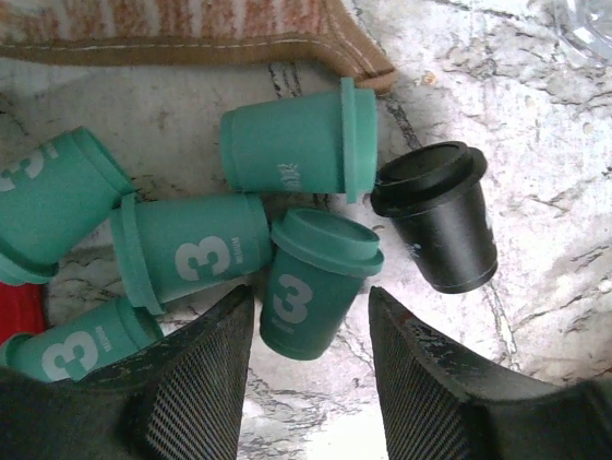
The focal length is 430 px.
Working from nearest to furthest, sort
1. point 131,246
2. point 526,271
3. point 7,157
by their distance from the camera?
point 131,246 < point 7,157 < point 526,271

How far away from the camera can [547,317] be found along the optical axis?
0.537 feet

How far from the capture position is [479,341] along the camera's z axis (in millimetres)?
163

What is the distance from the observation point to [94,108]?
138mm

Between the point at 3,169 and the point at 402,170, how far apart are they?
0.369 feet

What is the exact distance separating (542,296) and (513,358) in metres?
0.027

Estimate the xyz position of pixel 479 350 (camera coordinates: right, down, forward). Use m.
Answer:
(0.068, 0.047, 0.163)

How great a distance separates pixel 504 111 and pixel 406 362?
0.105m

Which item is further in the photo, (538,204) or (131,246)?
(538,204)

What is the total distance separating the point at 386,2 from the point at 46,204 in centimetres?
12.0

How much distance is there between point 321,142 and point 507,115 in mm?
77

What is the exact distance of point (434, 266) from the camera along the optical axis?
13.3 centimetres

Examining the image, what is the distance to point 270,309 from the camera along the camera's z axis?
13.5 centimetres

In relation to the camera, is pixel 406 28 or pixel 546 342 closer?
pixel 406 28

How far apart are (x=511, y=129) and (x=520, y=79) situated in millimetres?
17

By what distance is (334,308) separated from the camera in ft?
0.427

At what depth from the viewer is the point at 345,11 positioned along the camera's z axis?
132 mm

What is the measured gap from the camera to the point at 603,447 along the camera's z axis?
0.031 meters

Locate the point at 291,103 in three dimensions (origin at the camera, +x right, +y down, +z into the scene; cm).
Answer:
(-0.4, -3.6, 12.4)

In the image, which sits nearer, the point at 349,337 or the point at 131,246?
the point at 131,246

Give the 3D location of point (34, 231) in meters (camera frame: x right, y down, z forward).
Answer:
(-0.072, 0.000, 0.114)

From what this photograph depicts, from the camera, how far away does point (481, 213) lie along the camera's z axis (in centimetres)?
12.6

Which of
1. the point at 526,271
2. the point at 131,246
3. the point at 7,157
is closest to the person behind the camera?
the point at 131,246
